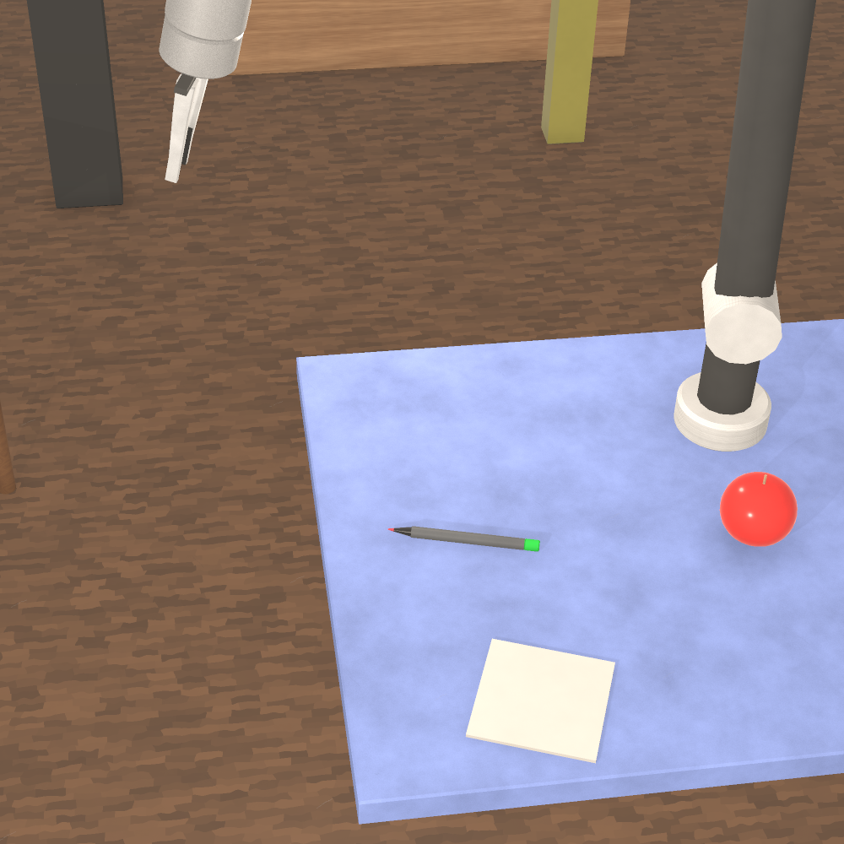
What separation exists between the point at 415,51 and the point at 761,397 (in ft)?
6.58

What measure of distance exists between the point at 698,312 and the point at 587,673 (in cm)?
154.9

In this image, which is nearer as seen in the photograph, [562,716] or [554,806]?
[562,716]

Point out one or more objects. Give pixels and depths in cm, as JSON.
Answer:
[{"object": "pen", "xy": [469, 538], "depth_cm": 154.8}]

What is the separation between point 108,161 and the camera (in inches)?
119.35

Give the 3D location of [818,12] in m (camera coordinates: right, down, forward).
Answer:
(0.896, -0.926, 3.759)

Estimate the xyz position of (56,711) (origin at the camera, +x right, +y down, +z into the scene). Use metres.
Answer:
(-0.482, 0.382, 2.192)

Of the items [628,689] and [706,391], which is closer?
[628,689]

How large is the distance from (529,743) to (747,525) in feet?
1.01

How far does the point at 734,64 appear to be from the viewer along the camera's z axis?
3.56m

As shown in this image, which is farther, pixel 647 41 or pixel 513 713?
pixel 647 41

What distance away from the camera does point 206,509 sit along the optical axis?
2.49m

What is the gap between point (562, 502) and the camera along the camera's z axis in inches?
63.03

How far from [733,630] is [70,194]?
1932 mm

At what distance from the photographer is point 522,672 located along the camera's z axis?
4.704 ft

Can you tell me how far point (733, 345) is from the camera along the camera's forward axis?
1.58 metres

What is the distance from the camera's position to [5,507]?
248.1cm

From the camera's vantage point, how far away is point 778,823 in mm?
2086
